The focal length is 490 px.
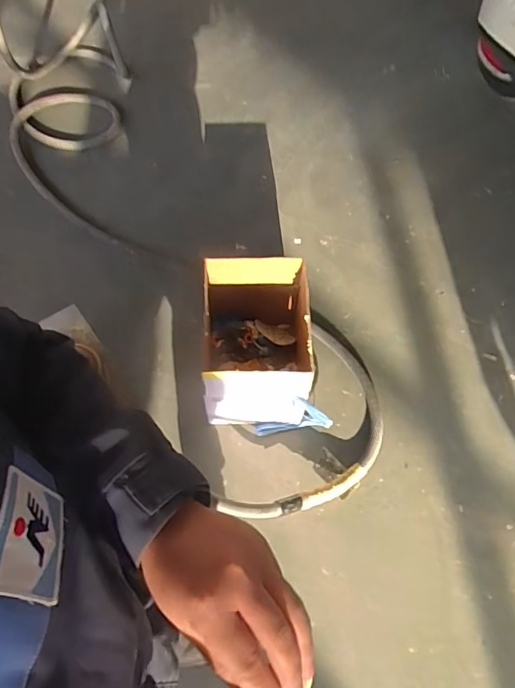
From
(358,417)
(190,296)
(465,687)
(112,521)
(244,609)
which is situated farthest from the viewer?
(190,296)

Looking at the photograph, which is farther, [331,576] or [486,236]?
[486,236]

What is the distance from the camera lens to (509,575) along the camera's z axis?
4.124 ft

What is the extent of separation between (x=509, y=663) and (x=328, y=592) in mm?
455

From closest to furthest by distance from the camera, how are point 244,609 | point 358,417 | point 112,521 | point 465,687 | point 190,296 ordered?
point 244,609, point 112,521, point 465,687, point 358,417, point 190,296

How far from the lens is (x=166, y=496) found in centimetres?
34.3

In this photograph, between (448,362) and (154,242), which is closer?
(448,362)

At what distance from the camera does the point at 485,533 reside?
131.3cm

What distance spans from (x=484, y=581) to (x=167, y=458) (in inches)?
48.23

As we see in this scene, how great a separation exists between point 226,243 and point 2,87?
4.915 feet

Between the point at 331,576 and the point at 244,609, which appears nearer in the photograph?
the point at 244,609

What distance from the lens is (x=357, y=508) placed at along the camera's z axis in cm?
132.3

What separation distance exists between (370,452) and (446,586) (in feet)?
1.24

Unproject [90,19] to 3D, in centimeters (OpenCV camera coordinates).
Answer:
(-73.7, -142.8, 214.5)

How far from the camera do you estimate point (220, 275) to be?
1.33 m

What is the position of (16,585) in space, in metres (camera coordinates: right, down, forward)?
(-0.125, 0.125, 0.251)

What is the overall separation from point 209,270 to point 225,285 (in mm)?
111

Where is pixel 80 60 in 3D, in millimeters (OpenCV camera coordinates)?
(-850, -1357, 2336)

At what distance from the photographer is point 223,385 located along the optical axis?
120.5 cm

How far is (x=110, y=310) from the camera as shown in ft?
6.13

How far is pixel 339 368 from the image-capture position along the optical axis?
1.53 meters

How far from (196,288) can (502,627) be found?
1337mm

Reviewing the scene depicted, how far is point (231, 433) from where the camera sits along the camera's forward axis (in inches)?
55.53
